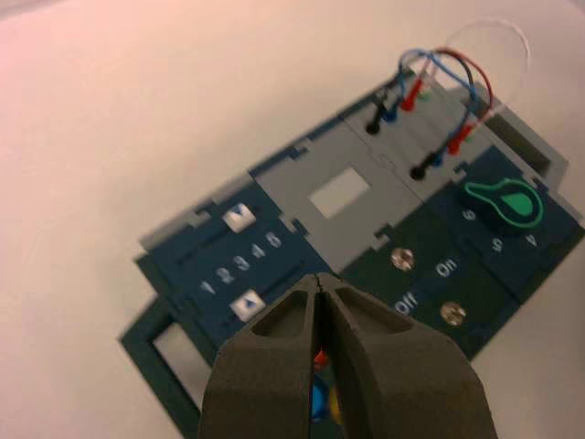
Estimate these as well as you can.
pixel of the grey panel	(338,192)
